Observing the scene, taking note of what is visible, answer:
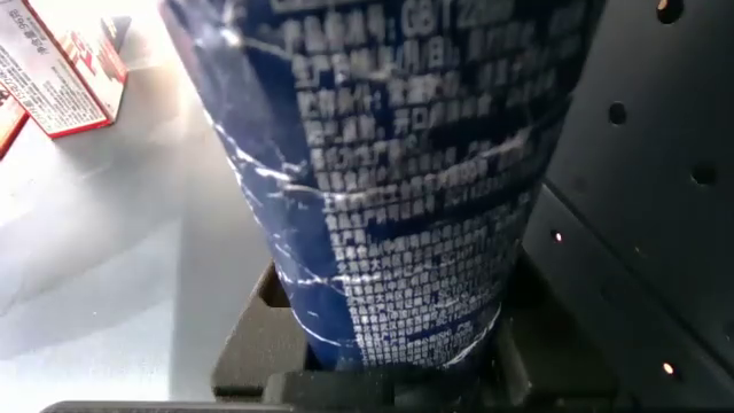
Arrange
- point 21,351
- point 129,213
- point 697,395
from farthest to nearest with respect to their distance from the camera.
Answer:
point 129,213, point 21,351, point 697,395

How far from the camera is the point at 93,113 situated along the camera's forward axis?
277 millimetres

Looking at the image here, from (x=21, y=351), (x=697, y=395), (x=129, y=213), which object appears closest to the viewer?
(x=697, y=395)

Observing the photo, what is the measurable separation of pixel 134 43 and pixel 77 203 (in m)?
0.243

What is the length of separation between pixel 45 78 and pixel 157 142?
3.23 inches

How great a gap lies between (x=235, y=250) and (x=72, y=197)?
0.424 feet

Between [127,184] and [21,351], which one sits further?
[127,184]

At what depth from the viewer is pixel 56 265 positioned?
20.3cm

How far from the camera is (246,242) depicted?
19.9 centimetres

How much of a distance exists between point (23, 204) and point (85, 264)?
8.4 cm

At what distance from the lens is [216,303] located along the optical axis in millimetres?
177

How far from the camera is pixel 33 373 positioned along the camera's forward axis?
165 mm

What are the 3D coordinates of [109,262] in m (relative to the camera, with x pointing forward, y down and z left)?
(0.200, 0.031, 0.138)

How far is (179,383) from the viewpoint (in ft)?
0.506

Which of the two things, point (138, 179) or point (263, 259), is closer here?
point (263, 259)

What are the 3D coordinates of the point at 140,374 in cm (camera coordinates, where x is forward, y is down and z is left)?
(15.9, 7.2, 9.6)

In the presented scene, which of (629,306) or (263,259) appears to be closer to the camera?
(629,306)

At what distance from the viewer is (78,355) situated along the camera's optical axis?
168 mm

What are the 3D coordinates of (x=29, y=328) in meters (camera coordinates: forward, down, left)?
(0.179, 0.060, 0.162)

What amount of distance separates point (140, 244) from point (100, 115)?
139 mm

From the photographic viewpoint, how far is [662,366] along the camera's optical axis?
0.322ft

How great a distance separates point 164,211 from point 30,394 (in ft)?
0.333

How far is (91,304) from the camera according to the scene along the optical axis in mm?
185
